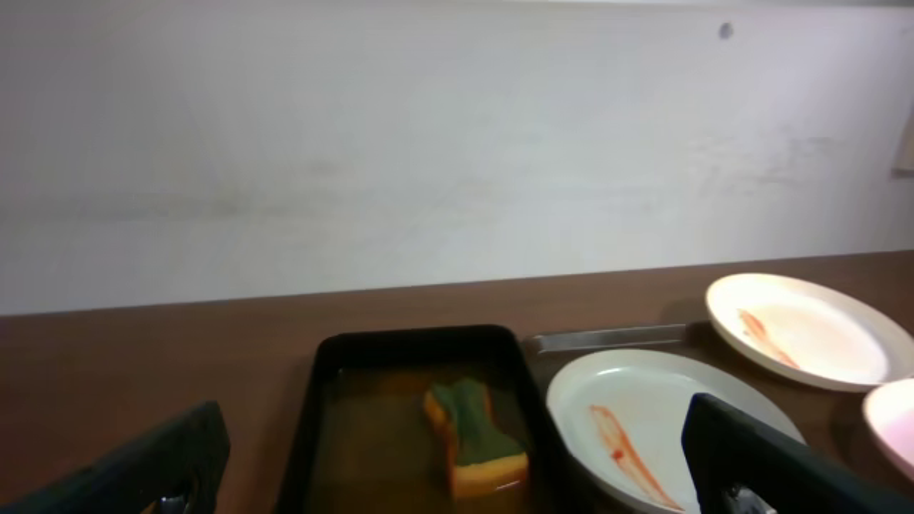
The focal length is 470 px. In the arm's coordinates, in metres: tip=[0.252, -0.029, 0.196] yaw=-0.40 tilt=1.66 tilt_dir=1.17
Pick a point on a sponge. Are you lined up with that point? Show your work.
Sponge: pixel (487, 457)
Going straight down, the gripper lands: below the picture
Offset right in the picture ≈ 0.023 m
Offset up in the picture ≈ 0.178 m
Picture right, in the arm's axes = (cos(yaw), sin(yaw)) = (cos(-0.40), sin(-0.40)) = (0.921, -0.389)
Picture up, in the arm's axes = (-sin(yaw), cos(yaw)) = (0.389, 0.921)
Move = offset right · picture right + offset up · picture up = 0.023 · (0.921, -0.389) + 0.178 · (0.389, 0.921) = (0.090, 0.155) m
Target = tip + move = (0.252, -0.029) + (0.090, 0.155) = (0.342, 0.126) m
Distance to move = √(0.090² + 0.155²) = 0.179 m
Lined up (within 0.02 m)? 0.179 ≥ 0.02, so no
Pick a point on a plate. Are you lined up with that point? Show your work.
Plate: pixel (620, 393)
Going straight down, the gripper lands: below the picture
Offset right in the picture ≈ 0.152 m
Offset up in the picture ≈ 0.276 m
Picture right, in the arm's axes = (cos(yaw), sin(yaw)) = (cos(-0.40), sin(-0.40)) = (0.921, -0.389)
Picture up, in the arm's axes = (-sin(yaw), cos(yaw)) = (0.389, 0.921)
Move = offset right · picture right + offset up · picture up = 0.152 · (0.921, -0.389) + 0.276 · (0.389, 0.921) = (0.247, 0.195) m
Target = tip + move = (0.252, -0.029) + (0.247, 0.195) = (0.499, 0.166) m
Distance to move = √(0.247² + 0.195²) = 0.315 m
Lined up (within 0.02 m)? 0.315 ≥ 0.02, so no
